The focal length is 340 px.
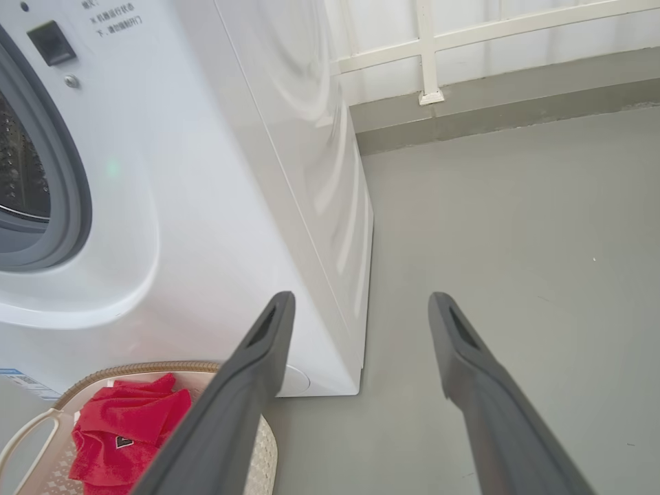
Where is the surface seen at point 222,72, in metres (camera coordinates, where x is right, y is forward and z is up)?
(-0.067, 0.222, 0.108)

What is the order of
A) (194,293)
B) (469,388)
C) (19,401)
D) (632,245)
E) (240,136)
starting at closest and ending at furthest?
(469,388)
(240,136)
(194,293)
(632,245)
(19,401)

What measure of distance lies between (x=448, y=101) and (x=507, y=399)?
3.705 ft

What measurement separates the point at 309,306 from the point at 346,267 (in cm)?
14.3

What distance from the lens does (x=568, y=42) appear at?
102.8 cm

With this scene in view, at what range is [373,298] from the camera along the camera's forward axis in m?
0.610

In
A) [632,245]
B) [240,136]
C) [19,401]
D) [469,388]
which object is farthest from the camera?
[19,401]

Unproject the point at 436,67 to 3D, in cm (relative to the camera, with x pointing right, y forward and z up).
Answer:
(33.0, 107.7, 55.8)

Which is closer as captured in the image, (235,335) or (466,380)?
(466,380)

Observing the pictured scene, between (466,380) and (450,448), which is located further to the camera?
(450,448)

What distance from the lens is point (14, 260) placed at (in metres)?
0.371

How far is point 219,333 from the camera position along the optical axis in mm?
379

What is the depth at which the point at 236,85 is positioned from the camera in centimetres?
23.6

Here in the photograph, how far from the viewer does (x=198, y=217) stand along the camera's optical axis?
272mm

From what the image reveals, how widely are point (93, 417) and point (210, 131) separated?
335 millimetres

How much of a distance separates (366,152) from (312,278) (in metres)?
0.805

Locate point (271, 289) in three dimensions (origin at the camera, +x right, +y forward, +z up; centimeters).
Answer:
(-5.5, 31.8, -4.0)

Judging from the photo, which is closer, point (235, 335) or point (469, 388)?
point (469, 388)

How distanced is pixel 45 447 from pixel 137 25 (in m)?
0.500

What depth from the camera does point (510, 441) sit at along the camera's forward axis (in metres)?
0.056

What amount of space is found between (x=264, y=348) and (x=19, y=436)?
20.09 inches

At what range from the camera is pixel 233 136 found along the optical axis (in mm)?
229

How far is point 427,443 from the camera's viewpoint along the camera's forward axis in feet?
1.301
